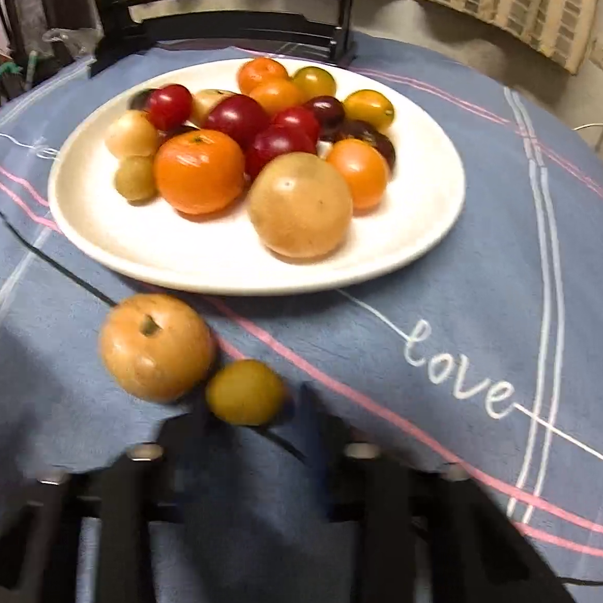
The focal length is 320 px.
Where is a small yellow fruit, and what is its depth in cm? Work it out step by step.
Position in the image: (245, 391)
Opposite edges: (217, 372), (276, 416)
Apparent size = √((276 - 217)² + (416 - 372)²) = 74 px
Real size ≈ 2.7 cm
Depth = focal length · real size / apparent size = 320 · 2.7 / 74 = 11.7 cm
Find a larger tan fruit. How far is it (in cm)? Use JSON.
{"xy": [156, 347], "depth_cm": 11.1}
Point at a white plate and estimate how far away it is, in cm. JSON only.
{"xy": [414, 243], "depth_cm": 11.5}
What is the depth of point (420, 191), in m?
0.154
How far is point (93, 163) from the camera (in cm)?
18.1
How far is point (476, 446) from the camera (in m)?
0.104
